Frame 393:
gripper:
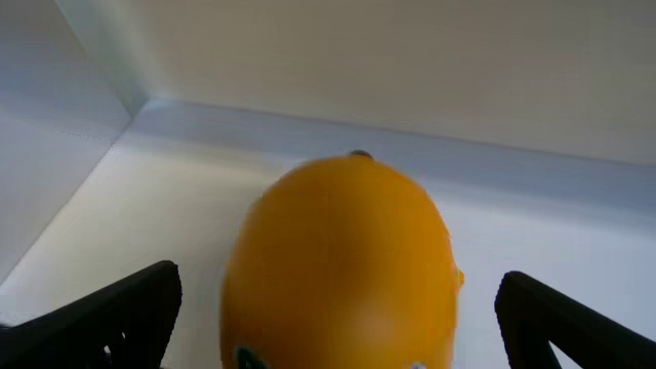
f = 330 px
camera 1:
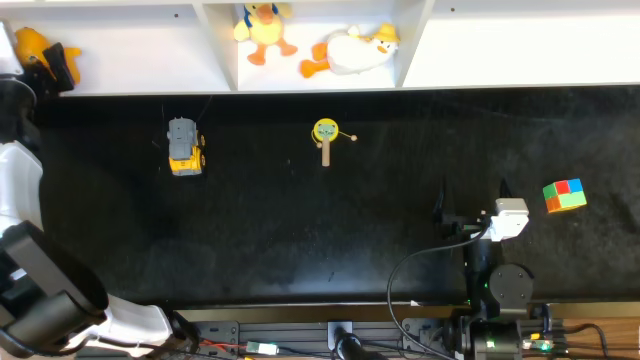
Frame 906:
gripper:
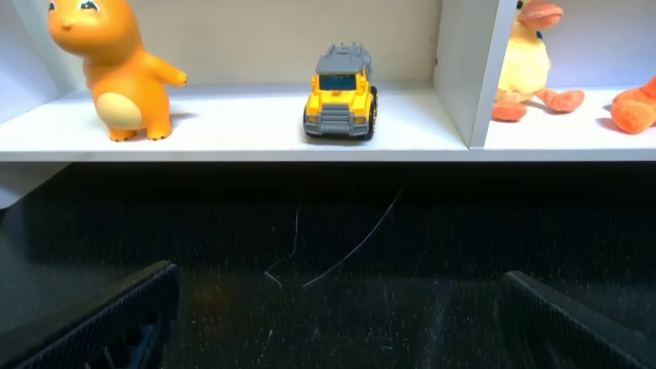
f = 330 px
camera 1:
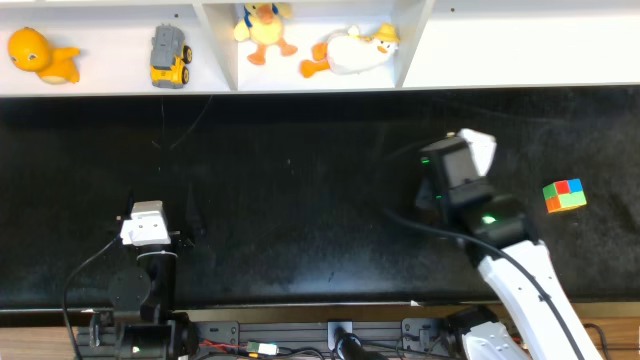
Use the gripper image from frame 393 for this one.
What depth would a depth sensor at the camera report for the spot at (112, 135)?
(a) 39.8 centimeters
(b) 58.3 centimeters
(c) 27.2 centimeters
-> c
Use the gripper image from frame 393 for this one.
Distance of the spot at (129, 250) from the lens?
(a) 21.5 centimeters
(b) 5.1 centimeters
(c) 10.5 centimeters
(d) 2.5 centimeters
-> a
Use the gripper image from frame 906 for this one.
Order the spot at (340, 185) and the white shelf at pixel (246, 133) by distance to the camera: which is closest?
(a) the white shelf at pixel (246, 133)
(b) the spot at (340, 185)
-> a
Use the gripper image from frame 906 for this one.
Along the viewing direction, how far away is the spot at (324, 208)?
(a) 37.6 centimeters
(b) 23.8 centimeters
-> a
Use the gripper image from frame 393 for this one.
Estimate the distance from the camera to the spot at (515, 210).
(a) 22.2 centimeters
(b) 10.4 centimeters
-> a
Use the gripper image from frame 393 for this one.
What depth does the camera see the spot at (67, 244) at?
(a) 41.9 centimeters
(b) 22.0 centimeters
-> b
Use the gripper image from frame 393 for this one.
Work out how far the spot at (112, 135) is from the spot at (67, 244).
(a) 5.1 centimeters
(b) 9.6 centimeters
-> b
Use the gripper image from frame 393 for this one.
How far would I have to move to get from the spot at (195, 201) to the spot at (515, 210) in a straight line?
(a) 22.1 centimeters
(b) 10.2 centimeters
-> a
